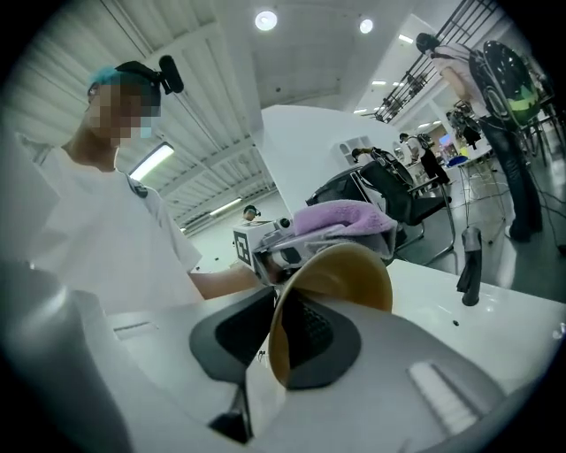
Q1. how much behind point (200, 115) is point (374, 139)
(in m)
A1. 1.13 meters.

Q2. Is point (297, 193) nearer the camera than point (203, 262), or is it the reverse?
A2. Point (297, 193).

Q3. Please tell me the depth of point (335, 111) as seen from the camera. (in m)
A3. 2.64 meters.

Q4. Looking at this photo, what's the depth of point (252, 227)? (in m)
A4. 0.21 meters.

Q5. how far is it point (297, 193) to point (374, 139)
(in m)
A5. 2.68 meters.

